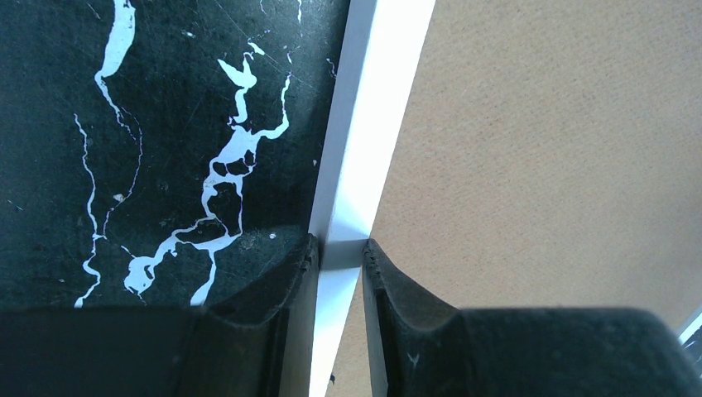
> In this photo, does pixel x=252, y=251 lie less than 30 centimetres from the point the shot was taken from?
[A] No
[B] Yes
B
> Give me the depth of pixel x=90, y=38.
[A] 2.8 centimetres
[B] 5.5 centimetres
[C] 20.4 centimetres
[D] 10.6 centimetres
D
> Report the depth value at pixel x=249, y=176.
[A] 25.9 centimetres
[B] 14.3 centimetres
B
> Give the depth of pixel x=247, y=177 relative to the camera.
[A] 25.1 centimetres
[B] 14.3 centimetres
B
